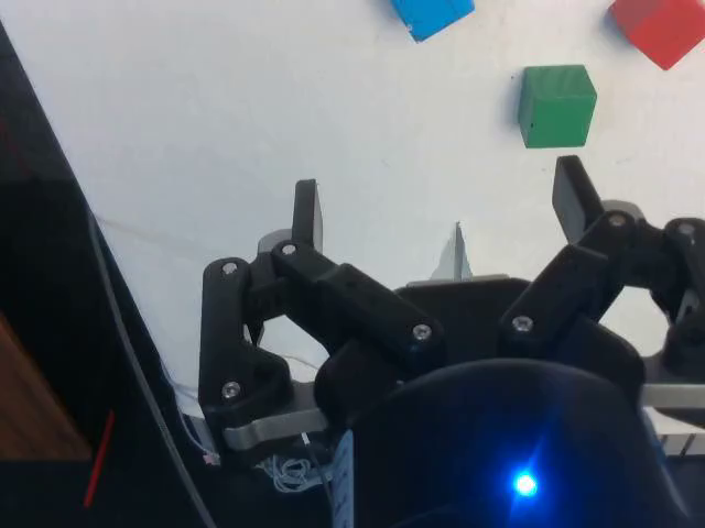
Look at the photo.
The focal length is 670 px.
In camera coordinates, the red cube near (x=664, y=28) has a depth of 49.1 centimeters.
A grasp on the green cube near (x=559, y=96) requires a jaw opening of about 6.1 centimeters.
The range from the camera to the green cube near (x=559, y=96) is 53.6 centimeters.
